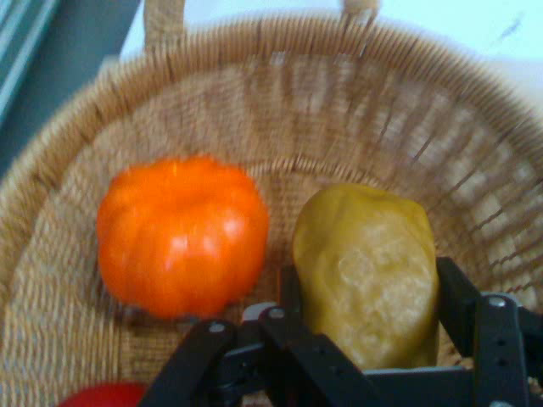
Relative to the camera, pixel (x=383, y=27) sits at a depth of 24.0 cm.
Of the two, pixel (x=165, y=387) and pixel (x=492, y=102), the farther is pixel (x=492, y=102).
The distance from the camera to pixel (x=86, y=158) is 25.2 cm.
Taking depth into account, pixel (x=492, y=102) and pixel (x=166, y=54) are 15.2 cm apart.
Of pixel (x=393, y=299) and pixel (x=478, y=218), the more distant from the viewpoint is pixel (x=478, y=218).
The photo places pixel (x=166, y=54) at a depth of 24.5 cm.
